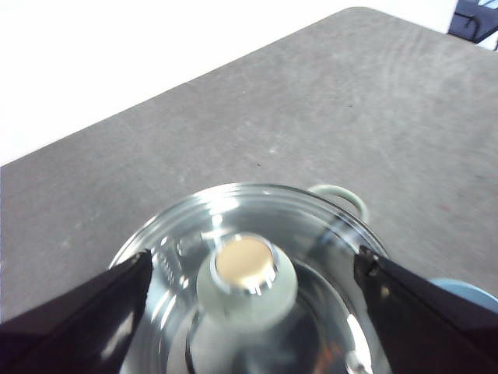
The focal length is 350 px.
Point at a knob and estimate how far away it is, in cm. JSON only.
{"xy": [245, 273], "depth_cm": 22.9}
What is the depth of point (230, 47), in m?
0.760
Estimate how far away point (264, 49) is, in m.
0.798
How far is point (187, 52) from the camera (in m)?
0.702
